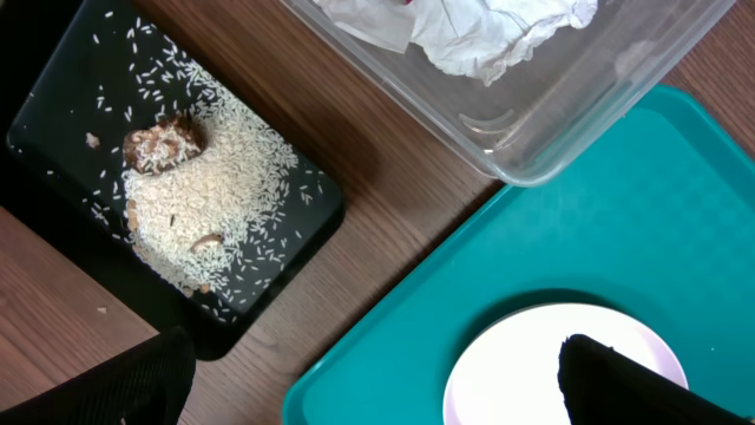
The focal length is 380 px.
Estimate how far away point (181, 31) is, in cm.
29.5
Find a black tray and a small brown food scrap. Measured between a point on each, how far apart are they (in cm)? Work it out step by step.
Black tray: at (51, 92), depth ≈ 30.9 cm
Small brown food scrap: at (161, 146), depth ≈ 28.4 cm
Gap in the image plane ≈ 11.6 cm
Depth gap = 30.9 - 28.4 = 2.5 cm
Straight-line distance = √(gap in the image plane² + depth gap²) = √(11.6² + 2.5²) = 11.9 cm
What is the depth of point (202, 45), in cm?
29.6
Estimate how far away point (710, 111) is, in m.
0.275
